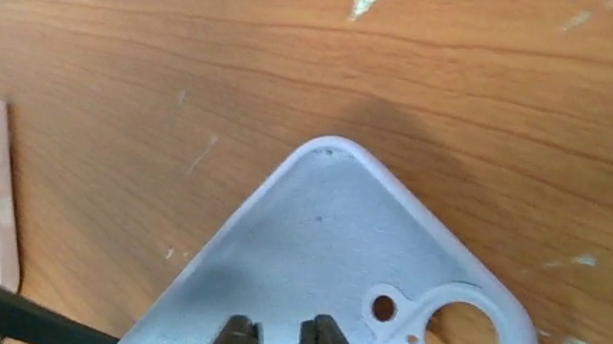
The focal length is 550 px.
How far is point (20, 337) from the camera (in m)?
0.183
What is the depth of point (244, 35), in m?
0.206
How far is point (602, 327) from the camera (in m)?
0.108
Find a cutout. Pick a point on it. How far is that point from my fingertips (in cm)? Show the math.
Where the fingertips would meet: at (282, 336), depth ≈ 9.6 cm
Cutout: at (460, 333), depth ≈ 12.8 cm
Forward = object depth - fingertip depth = 12.8 - 9.6 = 3.2 cm
Right of the fingertips ≈ 4.2 cm
Down from the fingertips ≈ 1.1 cm
Distance = √(forward² + right² + down²) = √(3.2² + 4.2² + 1.1²) = 5.4 cm
